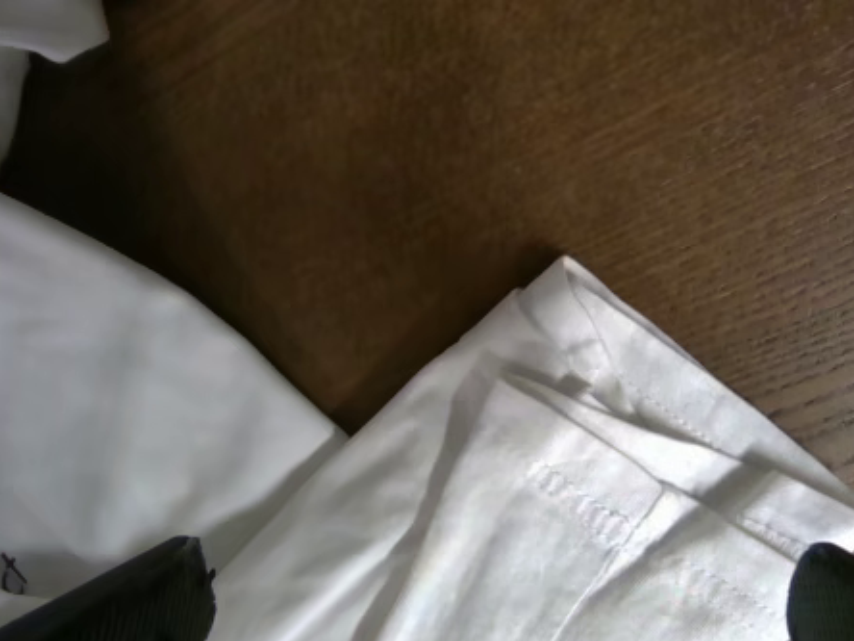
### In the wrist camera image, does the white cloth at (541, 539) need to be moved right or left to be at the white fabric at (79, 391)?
Left

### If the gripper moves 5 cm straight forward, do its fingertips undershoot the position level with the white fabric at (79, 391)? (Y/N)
Y

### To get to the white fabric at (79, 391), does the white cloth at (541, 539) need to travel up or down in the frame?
Up

